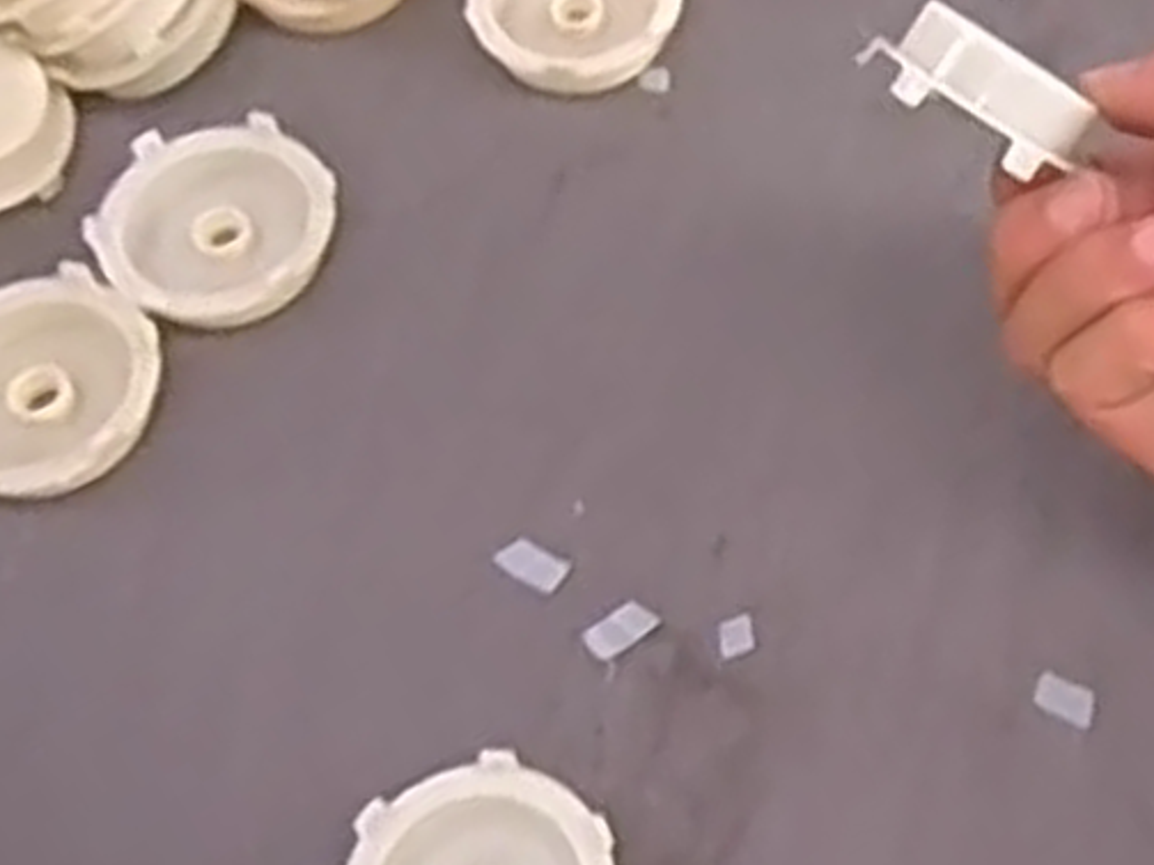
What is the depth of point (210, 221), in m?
0.45
